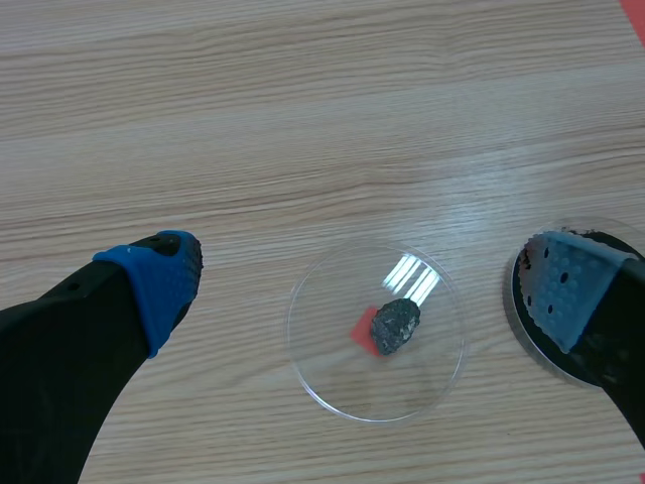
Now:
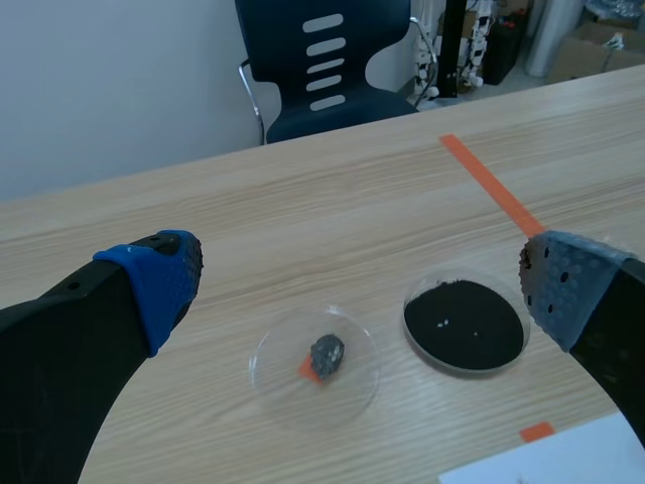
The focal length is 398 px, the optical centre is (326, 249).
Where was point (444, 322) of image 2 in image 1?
hidden
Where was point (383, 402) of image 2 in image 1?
[462, 399]
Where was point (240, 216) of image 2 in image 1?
[282, 70]
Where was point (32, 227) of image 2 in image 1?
out of view
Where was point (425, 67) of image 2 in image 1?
out of view
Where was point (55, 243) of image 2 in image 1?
[19, 77]
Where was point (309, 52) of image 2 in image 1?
out of view
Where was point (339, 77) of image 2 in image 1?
out of view
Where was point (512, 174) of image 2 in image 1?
out of view
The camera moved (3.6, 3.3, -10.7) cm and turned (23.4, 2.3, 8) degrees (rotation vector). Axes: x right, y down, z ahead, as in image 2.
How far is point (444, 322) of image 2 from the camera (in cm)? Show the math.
In image 1: hidden, so can't triangulate
Depth ≈ 29.3 cm
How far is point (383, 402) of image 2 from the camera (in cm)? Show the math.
In image 1: (462, 399)
Lens distortion: small
With the camera's turn undone = (462, 399) rotated by (-23.4, -2.3, -8) degrees = (518, 599)
Shift in y = 599 - 402 = 197 px
Pixels from centre = 599 - 249 = 350 px
Depth = (focal length · move down - pixels from centre · move ahead) / shift = (398 · 3.3 - 350 · (-10.7)) / 197 = (1313.4 - (-3745)) / 197 = 5058.4 / 197 = 25.7 cm
